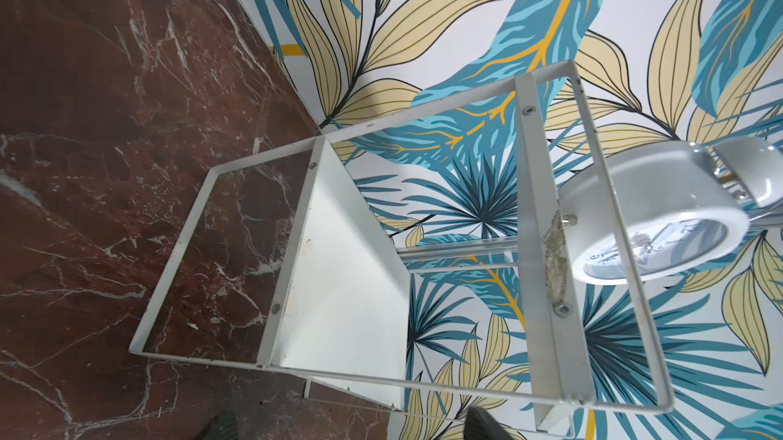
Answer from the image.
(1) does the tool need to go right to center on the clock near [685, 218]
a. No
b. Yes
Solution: b
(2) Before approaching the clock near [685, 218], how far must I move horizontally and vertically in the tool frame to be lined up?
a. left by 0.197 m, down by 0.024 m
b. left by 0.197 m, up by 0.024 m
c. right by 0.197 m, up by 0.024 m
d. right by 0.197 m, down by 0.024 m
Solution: c
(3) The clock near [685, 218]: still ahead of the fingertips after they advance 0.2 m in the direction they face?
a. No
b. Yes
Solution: a
